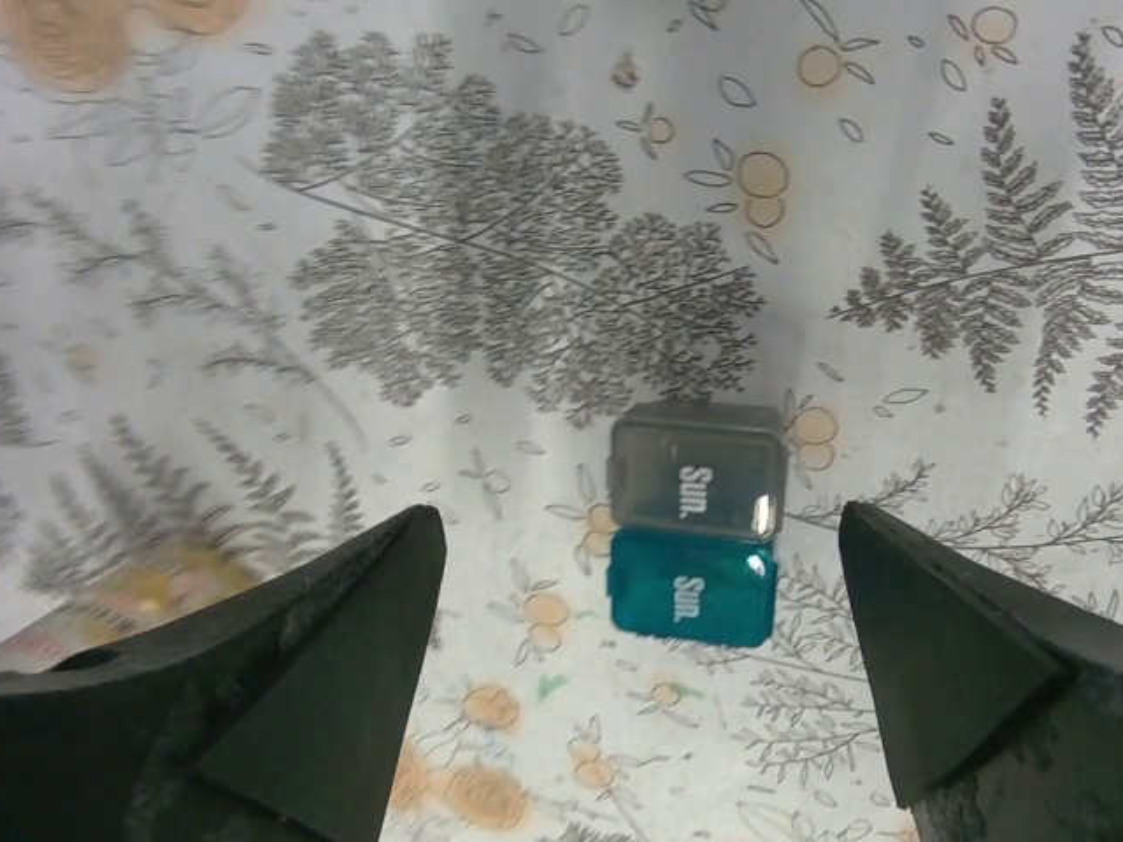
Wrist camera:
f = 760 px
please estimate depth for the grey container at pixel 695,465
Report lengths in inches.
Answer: 6.7
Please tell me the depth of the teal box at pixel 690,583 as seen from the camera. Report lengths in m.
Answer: 0.175
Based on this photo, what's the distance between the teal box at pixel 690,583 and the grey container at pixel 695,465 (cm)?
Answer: 2.8
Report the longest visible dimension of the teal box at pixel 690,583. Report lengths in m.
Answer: 0.039
